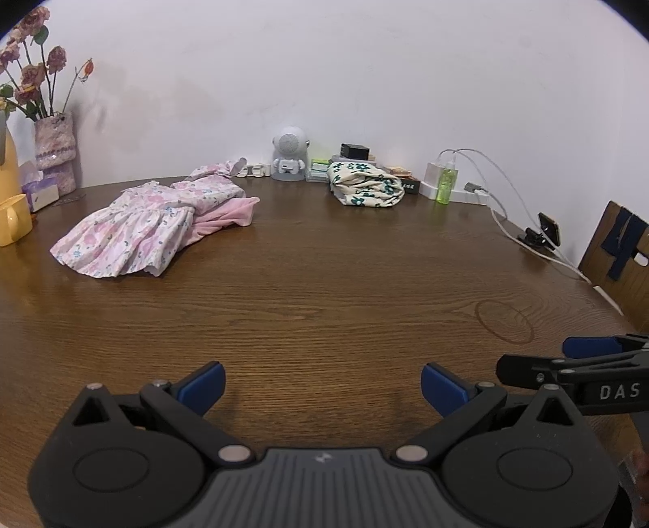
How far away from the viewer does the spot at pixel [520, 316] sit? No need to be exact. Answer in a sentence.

The distance from the camera to the spot at pixel [520, 316] is 31 centimeters.

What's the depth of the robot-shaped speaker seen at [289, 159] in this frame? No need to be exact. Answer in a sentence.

The camera's distance to the robot-shaped speaker seen at [289, 159] comes out to 67 centimeters.

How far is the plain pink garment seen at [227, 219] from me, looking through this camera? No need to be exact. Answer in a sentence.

Relative to the camera, the plain pink garment seen at [227, 219] sits at a depth of 41 centimeters.

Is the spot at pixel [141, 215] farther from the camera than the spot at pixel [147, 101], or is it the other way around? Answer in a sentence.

Of the spot at pixel [141, 215] and the spot at pixel [147, 101], the more remote from the camera is the spot at pixel [147, 101].

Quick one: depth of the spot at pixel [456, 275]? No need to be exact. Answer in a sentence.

The z-distance from the camera to the spot at pixel [456, 275] is 37 centimeters.

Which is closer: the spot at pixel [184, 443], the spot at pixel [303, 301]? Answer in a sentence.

Comparing the spot at pixel [184, 443] with the spot at pixel [303, 301], the nearer to the camera is the spot at pixel [184, 443].

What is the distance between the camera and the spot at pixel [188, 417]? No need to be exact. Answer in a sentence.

From where the picture was taken, the spot at pixel [188, 417] is about 7 centimeters away.

